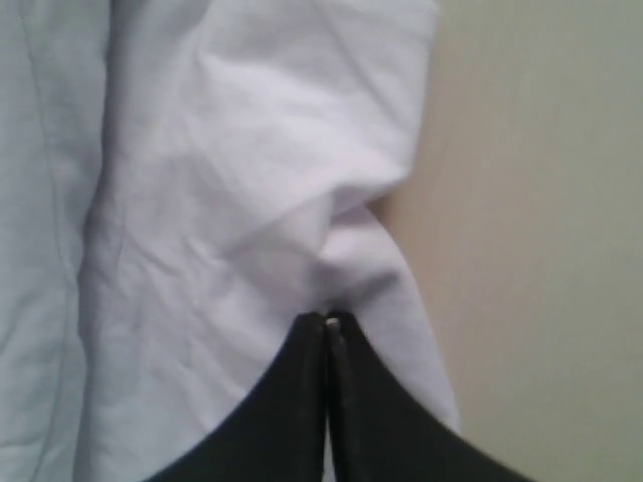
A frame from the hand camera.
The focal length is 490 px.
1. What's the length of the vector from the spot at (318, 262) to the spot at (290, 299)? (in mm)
Just about 13 mm.
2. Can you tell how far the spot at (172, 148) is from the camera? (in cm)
The camera is 11.7 cm from the spot at (172, 148).
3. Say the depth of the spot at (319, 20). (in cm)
Roughly 10.6 cm from the viewpoint.
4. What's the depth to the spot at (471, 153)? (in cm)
The camera is 12.5 cm from the spot at (471, 153).
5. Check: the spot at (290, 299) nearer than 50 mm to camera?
No.
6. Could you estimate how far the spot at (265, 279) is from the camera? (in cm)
It's about 11.6 cm away.
